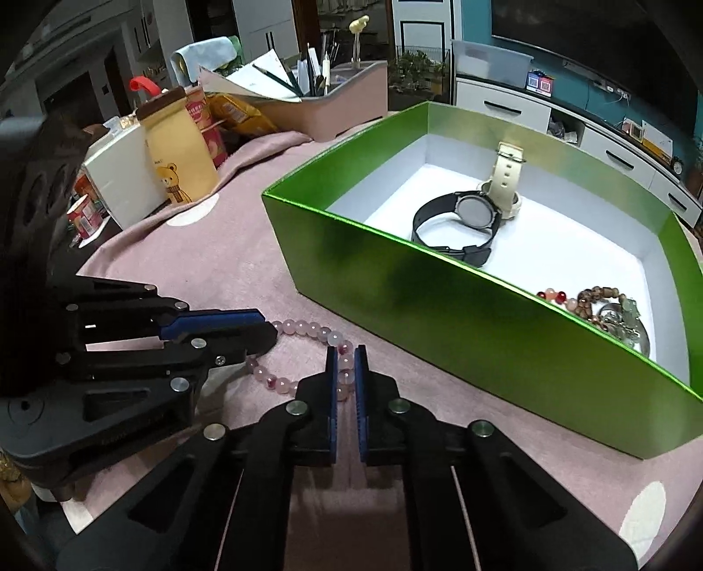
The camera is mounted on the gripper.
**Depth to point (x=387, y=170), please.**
Roughly 0.202 metres

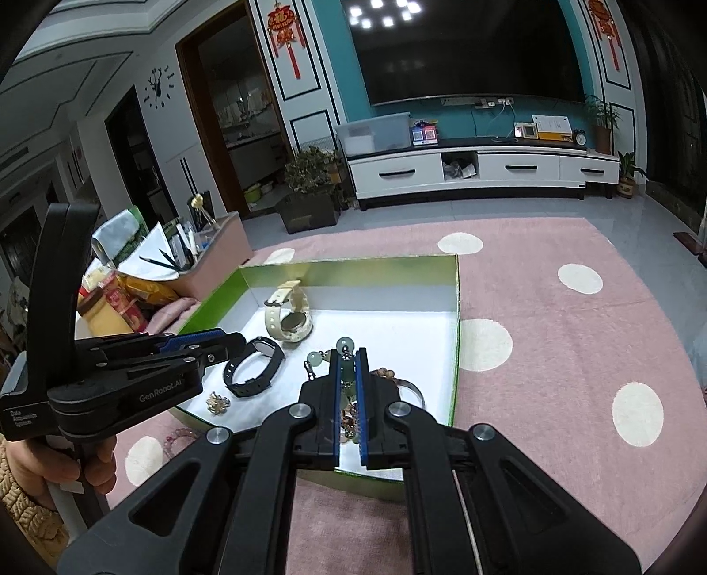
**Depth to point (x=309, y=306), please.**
Roughly 0.345 metres

